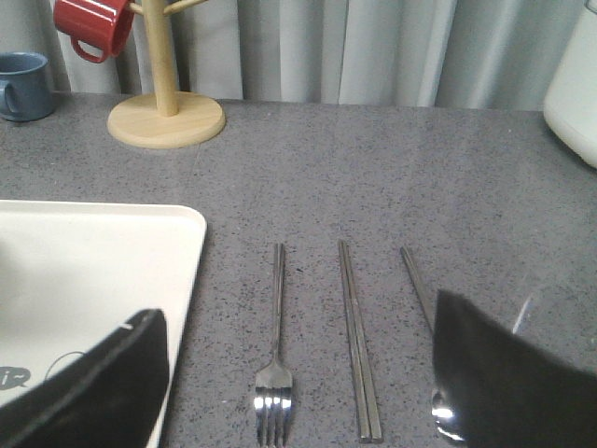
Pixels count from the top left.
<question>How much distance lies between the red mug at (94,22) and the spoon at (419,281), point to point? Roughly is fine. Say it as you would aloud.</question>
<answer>Seventeen inches.</answer>
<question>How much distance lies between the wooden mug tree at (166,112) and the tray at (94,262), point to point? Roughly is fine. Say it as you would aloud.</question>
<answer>Ten inches.</answer>
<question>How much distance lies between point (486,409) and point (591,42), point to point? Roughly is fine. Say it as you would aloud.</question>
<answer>Twenty-two inches.</answer>
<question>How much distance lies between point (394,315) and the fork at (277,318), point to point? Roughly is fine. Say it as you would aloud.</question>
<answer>Four inches.</answer>
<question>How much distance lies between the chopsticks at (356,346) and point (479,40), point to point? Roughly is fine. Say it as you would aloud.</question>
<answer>Twenty inches.</answer>
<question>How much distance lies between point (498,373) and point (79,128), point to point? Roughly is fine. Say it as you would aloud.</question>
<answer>Twenty-four inches.</answer>
